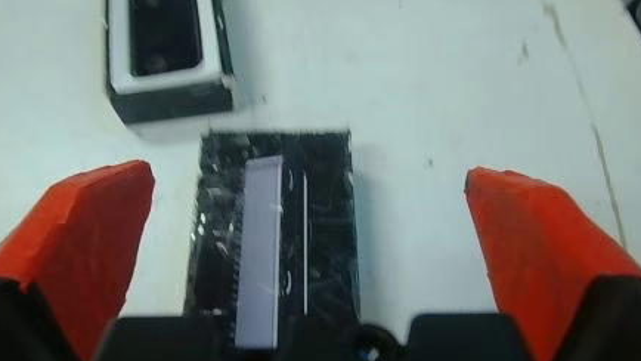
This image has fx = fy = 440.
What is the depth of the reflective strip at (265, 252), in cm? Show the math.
Real span ≈ 1.2 cm
Edge pixels: (241, 251), (279, 253)
Span in pixels = √((279 - 241)² + (253 - 251)²) = 38 px
Distance = focal length × real span / span in pixels = 440 × 1.2 / 38 = 13.9 cm
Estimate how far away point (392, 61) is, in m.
0.204
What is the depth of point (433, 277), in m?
0.166
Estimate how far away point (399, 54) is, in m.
0.206
